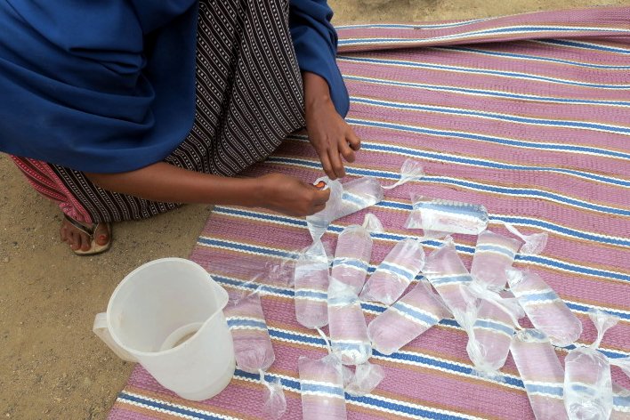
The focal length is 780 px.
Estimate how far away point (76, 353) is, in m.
1.26
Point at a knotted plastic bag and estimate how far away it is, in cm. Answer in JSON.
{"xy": [355, 197], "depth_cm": 131.6}
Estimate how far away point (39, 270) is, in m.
1.35
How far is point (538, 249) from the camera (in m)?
1.24
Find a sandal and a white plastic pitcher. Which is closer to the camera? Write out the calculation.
Sandal: pixel (91, 235), depth ≈ 135.8 cm
White plastic pitcher: pixel (172, 327), depth ≈ 116.1 cm
Comparison: 116.1 < 135.8
Closer: white plastic pitcher
